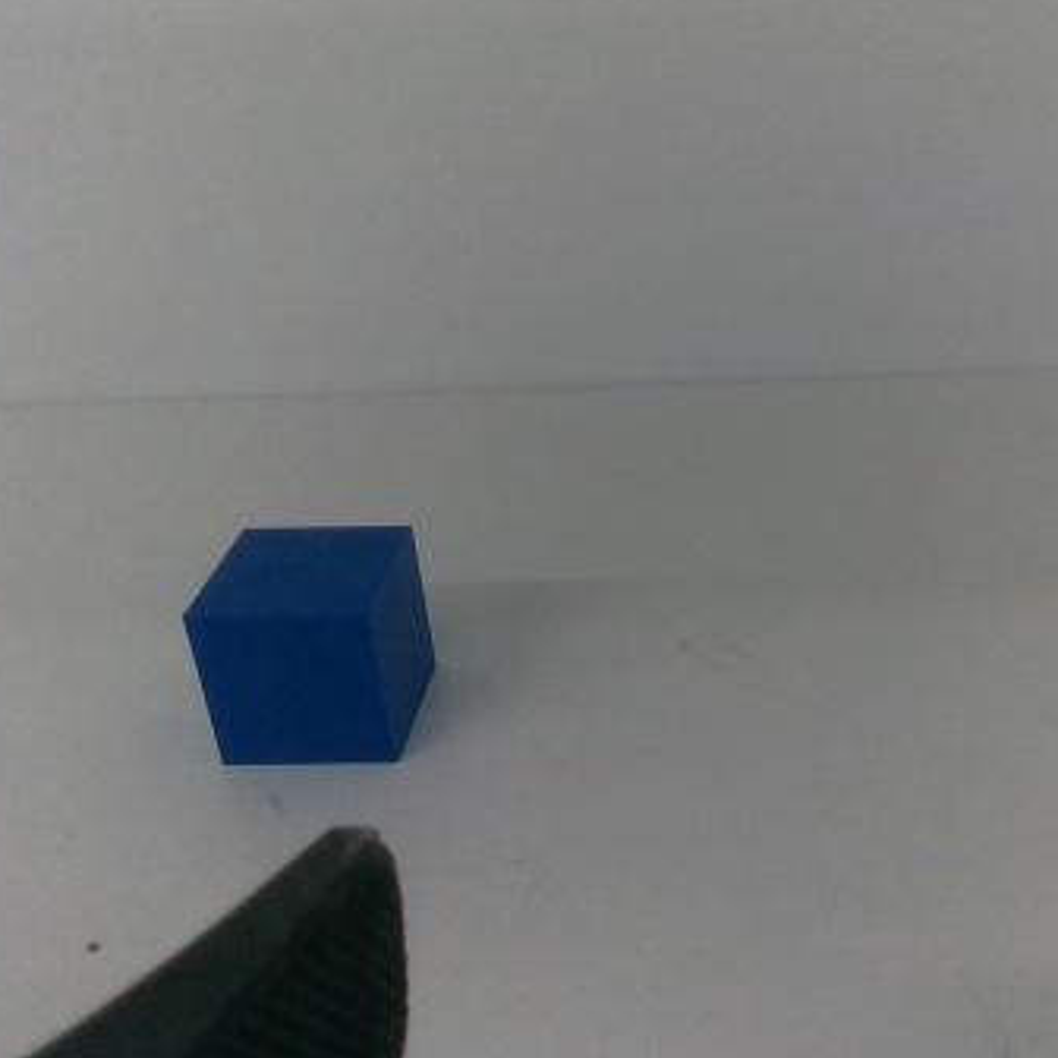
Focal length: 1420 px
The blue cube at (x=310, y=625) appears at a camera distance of 388 mm.
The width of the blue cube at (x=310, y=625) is 69 mm.
